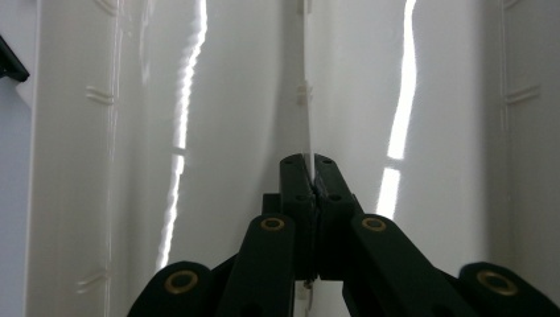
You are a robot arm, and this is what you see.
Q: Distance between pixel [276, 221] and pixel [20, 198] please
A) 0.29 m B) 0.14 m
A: A
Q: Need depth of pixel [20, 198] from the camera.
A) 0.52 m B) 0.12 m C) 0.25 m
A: C
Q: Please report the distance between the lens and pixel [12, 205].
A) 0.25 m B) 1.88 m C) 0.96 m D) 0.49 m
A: A
